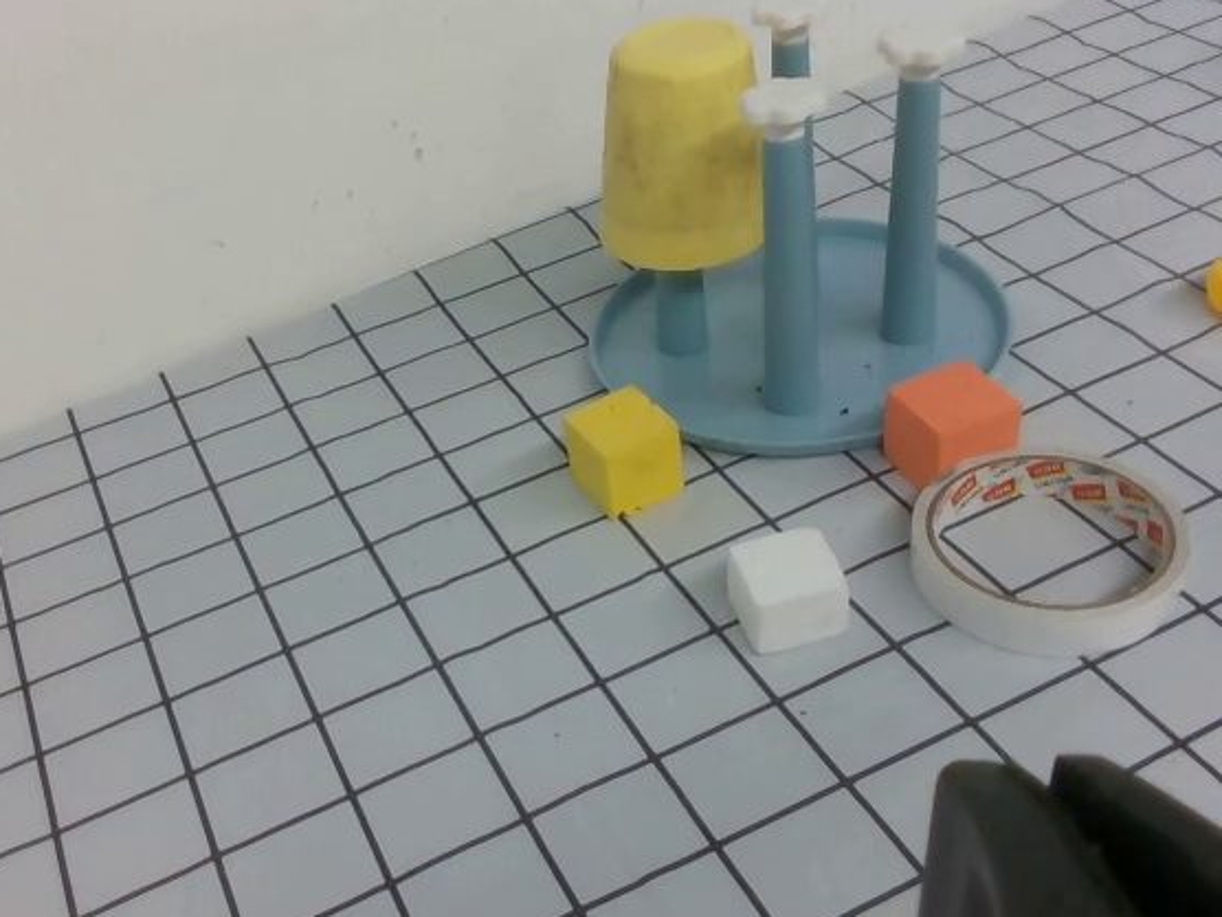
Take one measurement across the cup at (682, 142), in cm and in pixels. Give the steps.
Real size ~ 10.1 cm
Opposite edges: (682, 18), (682, 271)
Size in pixels = 271 - 18 = 253 px
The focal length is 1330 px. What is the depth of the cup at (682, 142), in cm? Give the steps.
Distance = focal length * real size / size in pixels = 1330 * 10.1 / 253 = 53.1 cm
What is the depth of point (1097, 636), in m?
0.455
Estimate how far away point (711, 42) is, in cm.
53.1
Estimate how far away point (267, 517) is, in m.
0.583
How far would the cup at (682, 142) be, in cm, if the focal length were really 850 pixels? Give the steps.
Distance = focal length * real size / size in pixels = 850 * 10.1 / 253 = 33.9 cm
